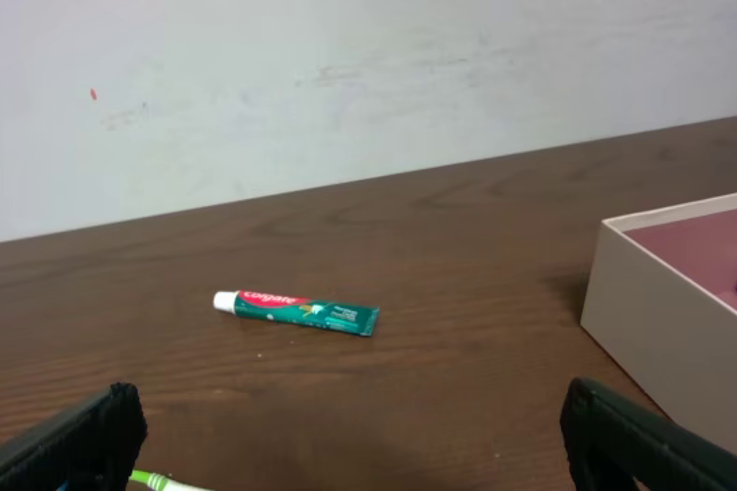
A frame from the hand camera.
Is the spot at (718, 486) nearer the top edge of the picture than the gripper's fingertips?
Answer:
No.
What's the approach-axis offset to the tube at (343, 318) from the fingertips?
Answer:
Roughly 9 in ahead of the tips.
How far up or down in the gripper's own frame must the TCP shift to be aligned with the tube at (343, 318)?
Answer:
The gripper should go 6 in down.
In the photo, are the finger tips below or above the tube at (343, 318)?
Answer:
The finger tips appear below the tube at (343, 318) in the photo.
